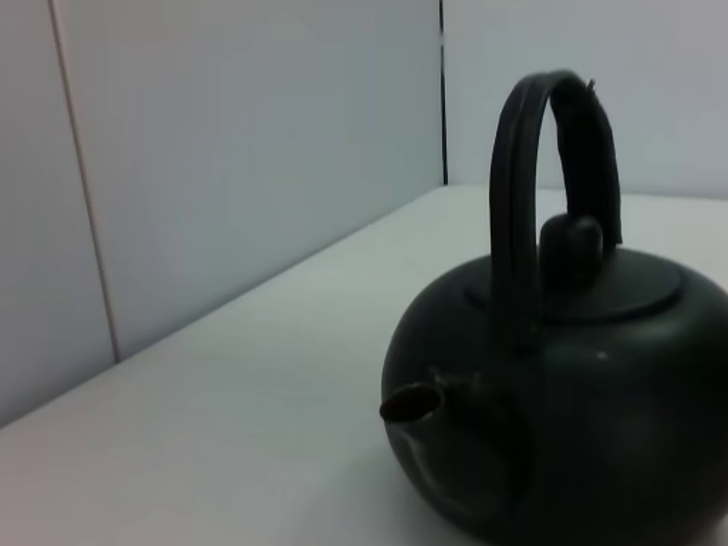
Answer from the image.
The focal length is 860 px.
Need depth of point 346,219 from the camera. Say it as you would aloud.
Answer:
Sixty-seven centimetres.
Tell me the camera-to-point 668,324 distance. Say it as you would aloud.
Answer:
Twenty-eight centimetres.
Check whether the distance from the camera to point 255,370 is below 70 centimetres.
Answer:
Yes.
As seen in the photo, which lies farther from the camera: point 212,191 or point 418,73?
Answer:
Point 418,73.
